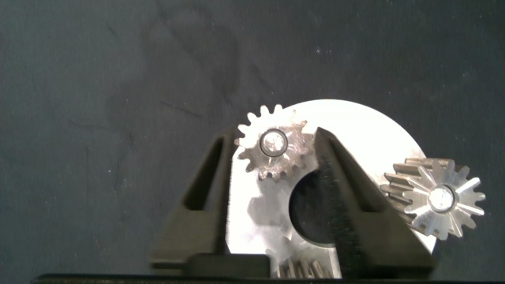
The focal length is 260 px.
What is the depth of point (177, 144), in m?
0.17
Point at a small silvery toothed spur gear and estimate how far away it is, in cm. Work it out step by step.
Position in the image: (276, 143)
Edge pixels: (243, 159), (303, 127)
Span in the image = √((303 - 243)² + (159 - 127)²) = 68 px
Actual span ≈ 3.3 cm
Distance = focal length · actual span / span in the image = 260 · 3.3 / 68 = 12.6 cm
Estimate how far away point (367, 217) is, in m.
0.08
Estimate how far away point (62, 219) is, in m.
0.18
